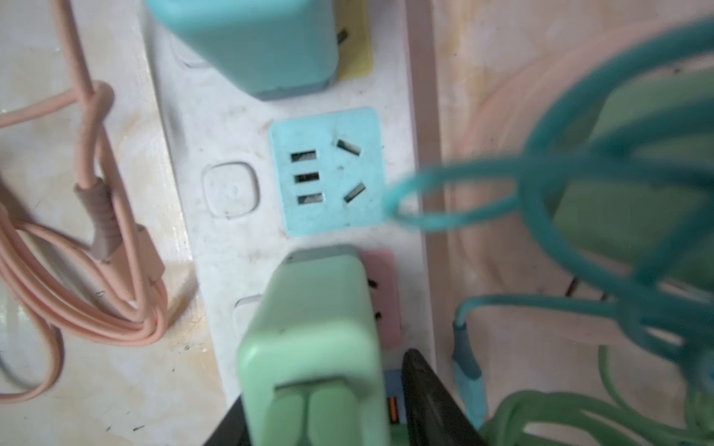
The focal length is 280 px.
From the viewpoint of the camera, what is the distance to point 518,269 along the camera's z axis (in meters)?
0.097

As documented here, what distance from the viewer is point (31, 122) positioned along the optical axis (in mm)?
102

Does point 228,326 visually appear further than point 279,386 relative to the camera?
Yes

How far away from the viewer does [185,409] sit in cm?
13.4

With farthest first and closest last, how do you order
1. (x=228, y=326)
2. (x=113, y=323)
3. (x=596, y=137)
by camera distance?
(x=113, y=323) > (x=228, y=326) > (x=596, y=137)

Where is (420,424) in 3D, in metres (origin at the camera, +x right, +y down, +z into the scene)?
(0.018, 0.055, 0.086)

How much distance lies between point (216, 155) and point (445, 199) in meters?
0.088

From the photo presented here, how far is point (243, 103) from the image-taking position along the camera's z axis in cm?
7.9

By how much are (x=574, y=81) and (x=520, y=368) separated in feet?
0.392

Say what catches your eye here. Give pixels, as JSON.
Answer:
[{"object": "green connector", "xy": [313, 419]}]

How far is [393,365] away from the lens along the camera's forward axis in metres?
0.100

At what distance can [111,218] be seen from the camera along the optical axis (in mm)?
72

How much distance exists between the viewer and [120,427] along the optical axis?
13.4 cm

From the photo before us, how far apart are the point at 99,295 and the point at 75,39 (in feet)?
0.345

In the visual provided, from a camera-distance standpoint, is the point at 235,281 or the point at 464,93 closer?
the point at 235,281

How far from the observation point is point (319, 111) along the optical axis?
81 mm

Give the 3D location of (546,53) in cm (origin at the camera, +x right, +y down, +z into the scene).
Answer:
(7.5, -6.3, 11.1)

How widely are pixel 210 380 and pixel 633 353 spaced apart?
203mm
